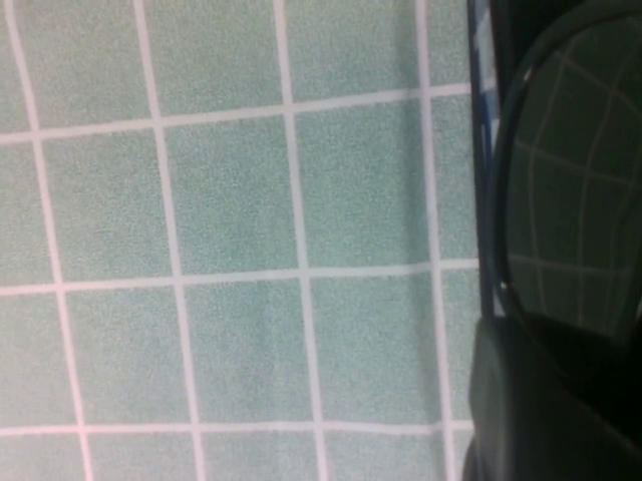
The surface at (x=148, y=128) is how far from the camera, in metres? about 0.178 m
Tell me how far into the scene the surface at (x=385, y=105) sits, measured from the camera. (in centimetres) about 16.6 cm
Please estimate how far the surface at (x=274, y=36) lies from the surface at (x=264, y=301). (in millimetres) about 76 mm
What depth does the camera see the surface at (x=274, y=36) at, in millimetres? about 168 mm
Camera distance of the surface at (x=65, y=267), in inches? about 7.5 in
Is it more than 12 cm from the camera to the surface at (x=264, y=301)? yes
